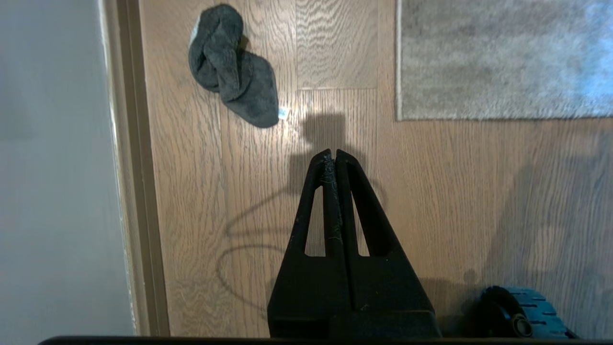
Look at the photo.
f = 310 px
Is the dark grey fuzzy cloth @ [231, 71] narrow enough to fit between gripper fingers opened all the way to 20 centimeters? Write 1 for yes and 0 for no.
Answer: 1
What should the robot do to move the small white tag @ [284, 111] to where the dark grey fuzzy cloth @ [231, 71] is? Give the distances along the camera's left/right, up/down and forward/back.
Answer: 6.8 centimeters to the left, 4.0 centimeters up, 7.7 centimeters back.
